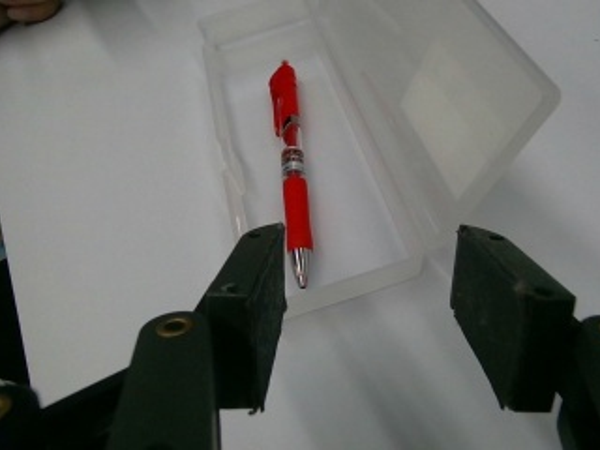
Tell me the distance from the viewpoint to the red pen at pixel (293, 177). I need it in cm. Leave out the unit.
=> 19.6
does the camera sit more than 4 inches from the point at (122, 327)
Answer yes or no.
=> yes
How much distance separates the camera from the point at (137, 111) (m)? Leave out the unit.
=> 0.267
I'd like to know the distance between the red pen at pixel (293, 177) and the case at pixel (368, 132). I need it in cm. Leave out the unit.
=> 5.1
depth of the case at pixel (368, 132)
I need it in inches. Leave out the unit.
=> 8.5
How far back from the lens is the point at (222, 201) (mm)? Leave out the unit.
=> 213
